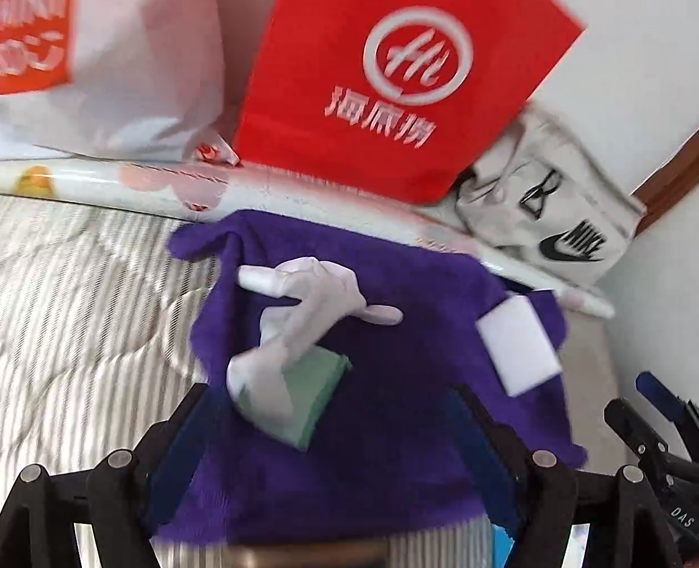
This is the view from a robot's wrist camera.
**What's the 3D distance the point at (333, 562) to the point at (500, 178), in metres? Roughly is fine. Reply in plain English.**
That's roughly 0.38 m.

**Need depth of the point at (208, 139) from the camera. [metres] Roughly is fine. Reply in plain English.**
Estimated at 0.27 m.

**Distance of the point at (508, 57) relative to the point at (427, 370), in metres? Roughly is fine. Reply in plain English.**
It's about 0.27 m.

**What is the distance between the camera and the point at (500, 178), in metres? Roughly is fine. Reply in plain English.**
0.35 m or so.

